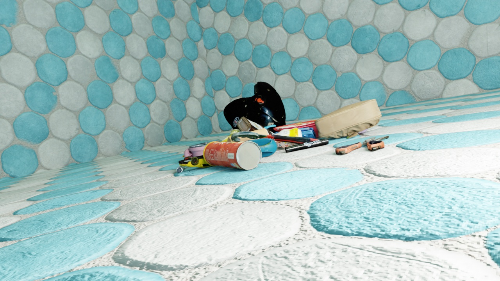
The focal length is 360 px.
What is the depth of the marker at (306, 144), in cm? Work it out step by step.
Opposite edges: (285, 150), (328, 140)
True size across the view: about 13.0 cm
Size in the image = sqrt((328 - 285)^2 + (150 - 140)^2) = 44 px
Depth = focal length * true size / size in the image = 360 * 13.0 / 44 = 106.4 cm
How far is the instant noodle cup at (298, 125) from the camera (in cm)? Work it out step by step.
Opposite edges: (273, 128), (317, 129)
True size across the view: about 16.6 cm
Size in the image = sqrt((317 - 273)^2 + (129 - 128)^2) = 44 px
Depth = focal length * true size / size in the image = 360 * 16.6 / 44 = 135.8 cm
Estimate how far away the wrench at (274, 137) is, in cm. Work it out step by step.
Opposite edges: (231, 136), (317, 139)
True size across the view: about 26.1 cm
Size in the image = sqrt((317 - 231)^2 + (139 - 136)^2) = 86 px
Depth = focal length * true size / size in the image = 360 * 26.1 / 86 = 109.3 cm
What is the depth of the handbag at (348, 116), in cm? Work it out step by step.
Opposite edges: (318, 133), (380, 110)
True size across the view: about 21.2 cm
Size in the image = sqrt((380 - 318)^2 + (133 - 110)^2) = 66 px
Depth = focal length * true size / size in the image = 360 * 21.2 / 66 = 115.6 cm
